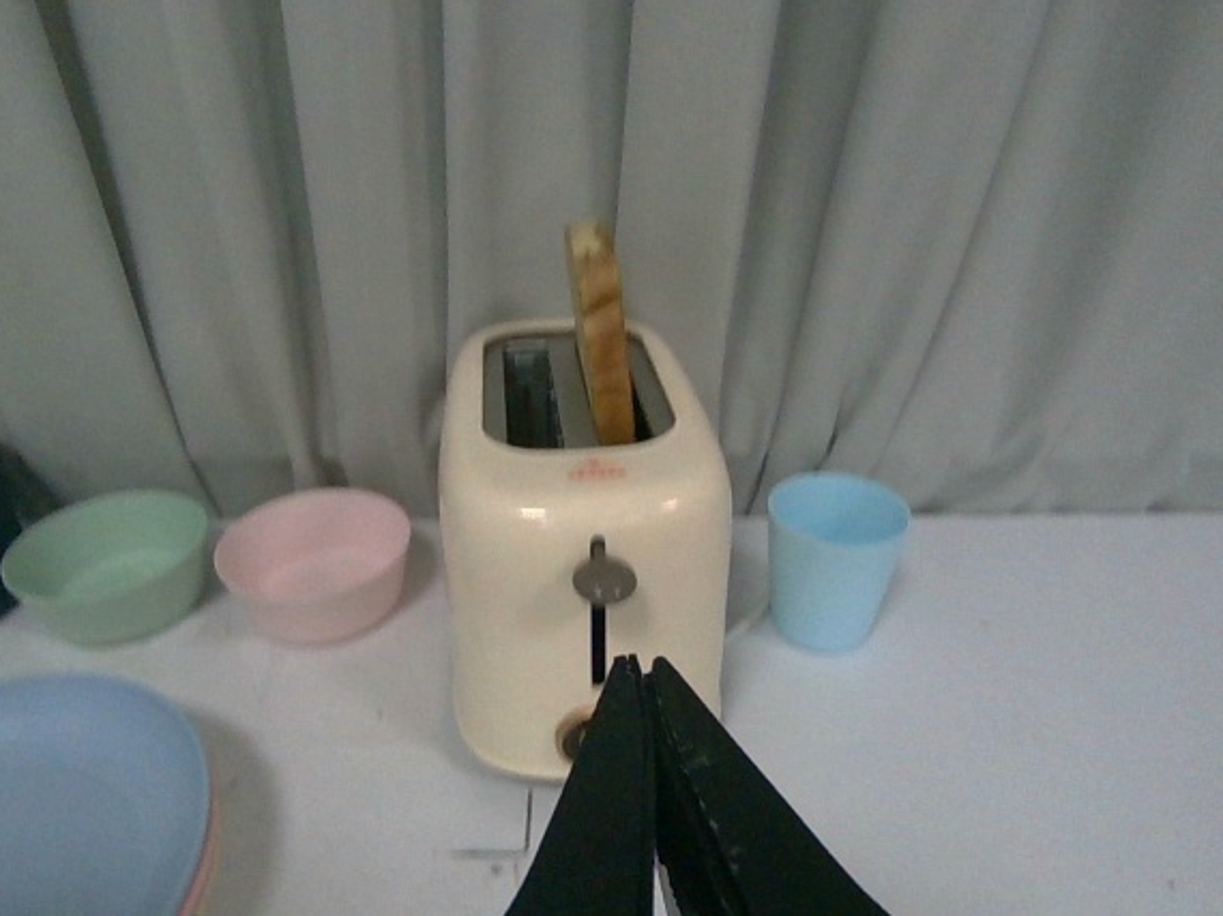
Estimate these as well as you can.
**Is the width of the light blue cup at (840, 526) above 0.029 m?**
Yes

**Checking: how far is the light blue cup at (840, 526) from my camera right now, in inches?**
The camera is 19.5 in from the light blue cup at (840, 526).

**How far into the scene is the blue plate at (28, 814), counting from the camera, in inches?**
15.4 in from the camera.

